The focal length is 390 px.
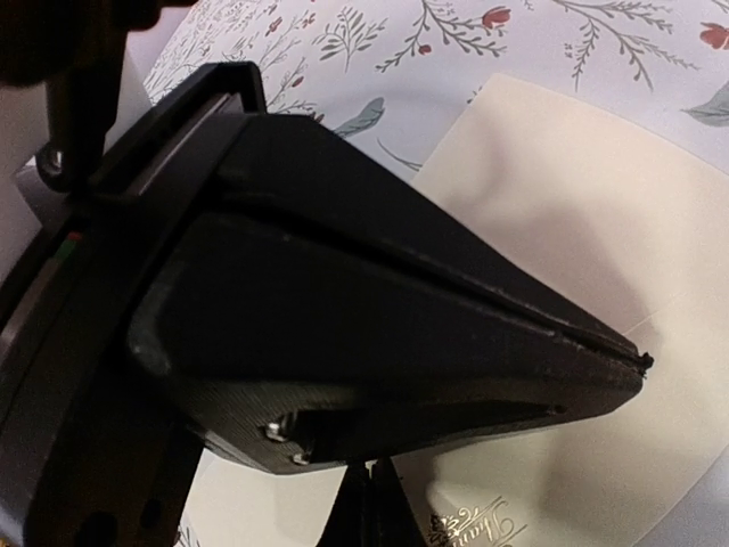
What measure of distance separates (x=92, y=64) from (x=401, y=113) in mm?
113

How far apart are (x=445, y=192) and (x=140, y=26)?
0.093m

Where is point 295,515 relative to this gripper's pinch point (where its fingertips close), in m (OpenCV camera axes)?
(-0.025, 0.029, 0.017)

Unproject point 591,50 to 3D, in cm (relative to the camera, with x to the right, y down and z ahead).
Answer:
(6.8, -6.7, 9.1)

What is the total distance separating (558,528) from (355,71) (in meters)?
0.175

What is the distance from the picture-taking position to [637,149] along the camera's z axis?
0.257 feet

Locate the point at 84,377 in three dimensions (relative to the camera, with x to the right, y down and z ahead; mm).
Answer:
(-28, 11, 31)

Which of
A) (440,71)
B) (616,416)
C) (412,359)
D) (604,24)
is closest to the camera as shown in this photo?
(412,359)

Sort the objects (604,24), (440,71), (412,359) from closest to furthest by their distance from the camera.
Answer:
(412,359) → (604,24) → (440,71)

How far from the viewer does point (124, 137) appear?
0.058 m

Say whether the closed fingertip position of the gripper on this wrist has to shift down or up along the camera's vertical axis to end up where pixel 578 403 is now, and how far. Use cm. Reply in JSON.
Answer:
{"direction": "up", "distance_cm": 2.9}

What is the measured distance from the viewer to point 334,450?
0.247 feet

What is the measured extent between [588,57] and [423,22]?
7.4cm

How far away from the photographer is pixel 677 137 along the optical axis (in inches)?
2.83

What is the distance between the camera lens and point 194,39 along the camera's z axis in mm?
362

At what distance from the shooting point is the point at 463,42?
0.122 m

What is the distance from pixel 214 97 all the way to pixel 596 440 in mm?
114

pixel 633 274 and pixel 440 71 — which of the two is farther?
pixel 440 71

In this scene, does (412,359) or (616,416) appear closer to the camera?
(412,359)

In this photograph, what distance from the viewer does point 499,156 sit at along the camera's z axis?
0.102 m

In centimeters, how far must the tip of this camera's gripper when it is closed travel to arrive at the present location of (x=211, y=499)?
9.3

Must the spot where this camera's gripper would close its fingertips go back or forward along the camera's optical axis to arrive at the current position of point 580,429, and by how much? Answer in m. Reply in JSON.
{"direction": "back", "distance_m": 0.021}

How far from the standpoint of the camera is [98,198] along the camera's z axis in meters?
0.048

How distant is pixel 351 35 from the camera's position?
0.165 metres

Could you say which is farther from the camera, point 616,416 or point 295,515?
point 295,515

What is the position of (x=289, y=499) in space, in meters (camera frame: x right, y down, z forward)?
(-0.026, 0.077, 0.114)
